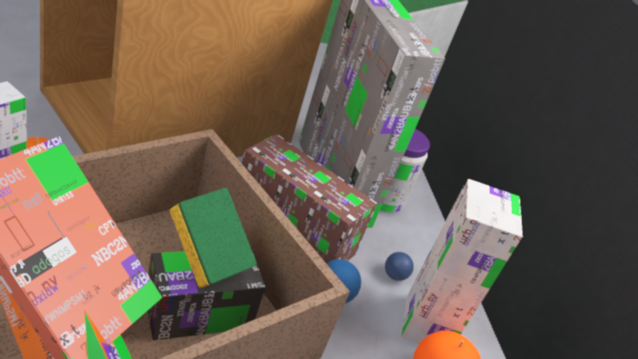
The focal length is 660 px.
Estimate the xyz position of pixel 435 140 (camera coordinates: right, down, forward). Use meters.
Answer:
(0.264, -0.088, 1.506)

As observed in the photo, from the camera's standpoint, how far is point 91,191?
26.42 inches

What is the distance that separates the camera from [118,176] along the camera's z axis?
2.653 feet

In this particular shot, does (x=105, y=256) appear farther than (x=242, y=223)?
No

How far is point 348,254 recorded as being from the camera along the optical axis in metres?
0.905

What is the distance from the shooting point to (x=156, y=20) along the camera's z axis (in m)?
0.781

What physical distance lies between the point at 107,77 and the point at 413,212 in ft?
1.775

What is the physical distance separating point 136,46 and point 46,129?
0.887ft

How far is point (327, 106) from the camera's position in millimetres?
998

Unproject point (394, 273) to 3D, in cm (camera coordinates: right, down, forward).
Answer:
(10.1, 12.6, 89.6)

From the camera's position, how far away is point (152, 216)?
88.6cm

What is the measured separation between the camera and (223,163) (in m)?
0.844

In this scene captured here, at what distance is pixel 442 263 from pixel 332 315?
0.141 metres

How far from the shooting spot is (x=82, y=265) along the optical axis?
24.54 inches

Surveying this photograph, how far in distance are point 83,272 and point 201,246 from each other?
0.124m

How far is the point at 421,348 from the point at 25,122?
0.517 meters

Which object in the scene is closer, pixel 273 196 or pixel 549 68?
pixel 273 196

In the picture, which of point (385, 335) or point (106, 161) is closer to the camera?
point (106, 161)

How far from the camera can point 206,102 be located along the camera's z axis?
3.013ft

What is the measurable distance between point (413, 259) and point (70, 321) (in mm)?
515

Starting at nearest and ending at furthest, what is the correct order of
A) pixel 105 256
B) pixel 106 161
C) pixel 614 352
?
pixel 105 256
pixel 106 161
pixel 614 352

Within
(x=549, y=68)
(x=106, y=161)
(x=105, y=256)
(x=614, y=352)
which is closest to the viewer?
(x=105, y=256)

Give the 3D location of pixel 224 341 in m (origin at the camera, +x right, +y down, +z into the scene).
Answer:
(-0.088, 0.152, 0.623)
